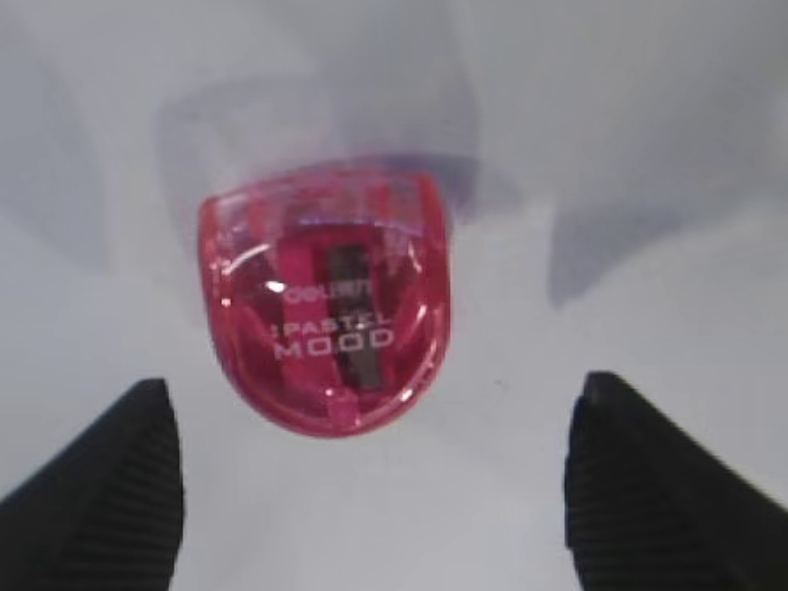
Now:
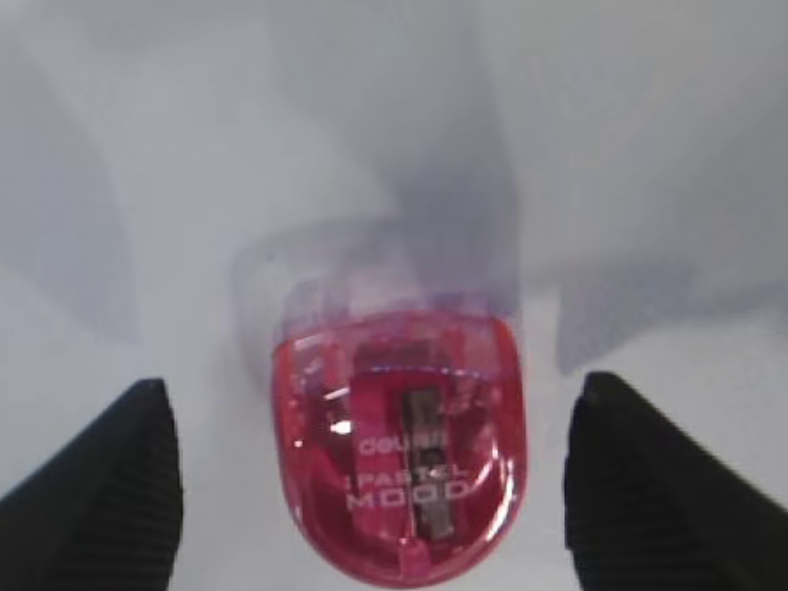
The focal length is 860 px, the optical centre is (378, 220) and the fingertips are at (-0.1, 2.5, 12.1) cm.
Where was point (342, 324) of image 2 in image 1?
[267, 183]
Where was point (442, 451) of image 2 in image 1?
[367, 299]
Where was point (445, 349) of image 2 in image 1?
[372, 204]
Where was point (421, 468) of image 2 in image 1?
[346, 316]
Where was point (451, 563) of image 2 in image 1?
[379, 411]
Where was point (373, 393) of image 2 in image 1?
[300, 247]
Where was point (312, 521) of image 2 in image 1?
[241, 372]
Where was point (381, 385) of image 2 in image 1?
[307, 240]
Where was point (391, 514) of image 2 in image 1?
[318, 363]
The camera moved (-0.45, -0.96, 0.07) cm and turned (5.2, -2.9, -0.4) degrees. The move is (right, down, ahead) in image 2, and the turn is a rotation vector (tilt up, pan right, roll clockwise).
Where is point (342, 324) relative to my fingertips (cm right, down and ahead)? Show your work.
In image 1: (267, 183)
Lens distortion: small
Without the rotation = (267, 183) rotated by (-5.2, 2.9, 0.4) degrees = (311, 260)
Parallax in y = 260 − 324 = -64 px
Pixels from centre = 260 − 220 = 40 px
Depth = (focal length × move down − pixels from centre × move ahead) ÷ parallax = (860 × (-0.96) − 40 × 0.07) ÷ (-64) = (-825.6 − 2.8) ÷ (-64) = -828.4 ÷ (-64) = 12.9 cm
Right of the camera = (x − centre x) × depth ÷ focal length = (342 − 378) × 12.9 ÷ 860 = -0.5 cm
Down from the camera = (y − centre y) × depth ÷ focal length = (324 − 220) × 12.9 ÷ 860 = 1.6 cm
From the fingertips = (right, down, depth) − fingertips = (-0.5, 1.6, 12.9) − (-0.1, 2.5, 12.1) = (-0.4, -0.9, 0.8) cm
Between the fingers? maybe
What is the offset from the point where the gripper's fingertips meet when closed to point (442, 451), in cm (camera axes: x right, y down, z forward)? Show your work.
In image 1: (367, 299)
Lens distortion: small
Without the rotation = (367, 299) rotated by (-5.2, 2.9, 0.4) degrees = (410, 379)
Parallax in y = 379 − 451 = -72 px
Pixels from centre = 379 − 220 = 159 px
Depth = (focal length × move down − pixels from centre × move ahead) ÷ parallax = (860 × (-0.96) − 159 × 0.07) ÷ (-72) = (-825.6 − 11.13) ÷ (-72) = -836.73 ÷ (-72) = 11.6 cm
Right of the camera = (x − centre x) × depth ÷ focal length = (442 − 378) × 11.6 ÷ 860 = 0.9 cm
Down from the camera = (y − centre y) × depth ÷ focal length = (451 − 220) × 11.6 ÷ 860 = 3.1 cm
From the fingertips = (right, down, depth) − fingertips = (0.9, 3.1, 11.6) − (-0.1, 2.5, 12.1) = (1.0, 0.6, -0.5) cm
Between the fingers? yes
